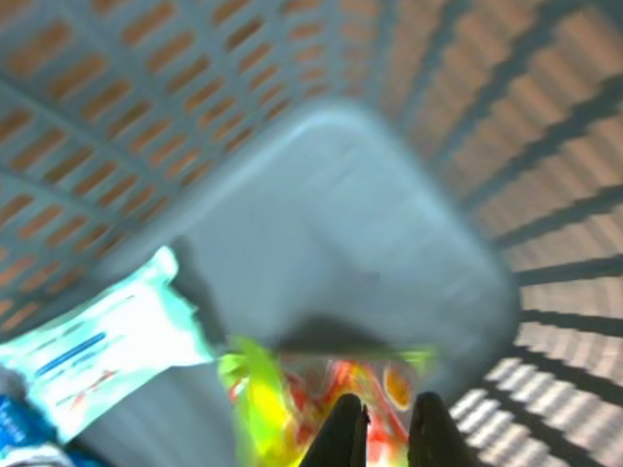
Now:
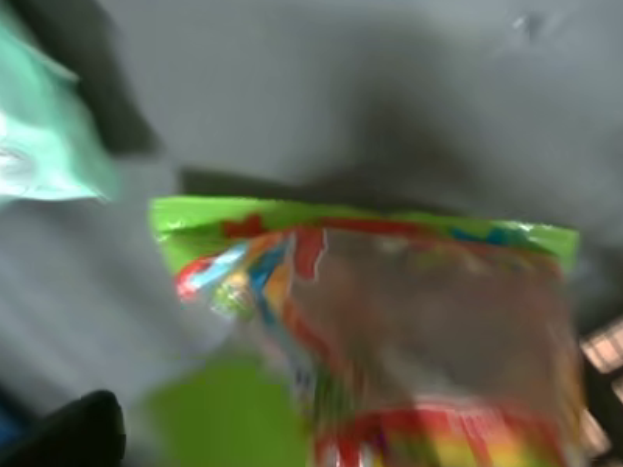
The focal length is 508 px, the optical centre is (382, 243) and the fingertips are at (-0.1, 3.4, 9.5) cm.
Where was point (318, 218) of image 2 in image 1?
[300, 353]
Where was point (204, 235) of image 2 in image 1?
[239, 372]
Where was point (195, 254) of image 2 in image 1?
[236, 379]
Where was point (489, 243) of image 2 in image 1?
[387, 356]
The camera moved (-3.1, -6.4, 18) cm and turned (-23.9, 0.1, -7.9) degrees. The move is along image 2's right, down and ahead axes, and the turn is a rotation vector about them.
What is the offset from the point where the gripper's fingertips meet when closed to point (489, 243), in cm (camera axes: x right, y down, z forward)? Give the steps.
Match in image 1: (387, 356)
Lens distortion: small
Without the rotation = (387, 356) rotated by (23.9, -0.1, 7.9) degrees = (385, 141)
Disparity in x = 385 − 489 = -104 px
Pixels from centre = 385 − 382 = 3 px
Depth = (focal length × move right − pixels from centre × move ahead) / disparity = (508 × (-3.1) − 3 × 18) / (-104) = (-1574.8 − 54) / (-104) = -1628.8 / (-104) = 15.7 cm
Right of the camera = (x − centre x) × depth / focal length = (489 − 382) × 15.7 / 508 = 3.3 cm
Down from the camera = (y − centre y) × depth / focal length = (243 − 243) × 15.7 / 508 = 0.0 cm
From the fingertips = (right, down, depth) − fingertips = (3.3, 0.0, 15.7) − (-0.1, 3.4, 9.5) = (3.4, -3.4, 6.2) cm
If I closed now, would that point be between the fingertips? no
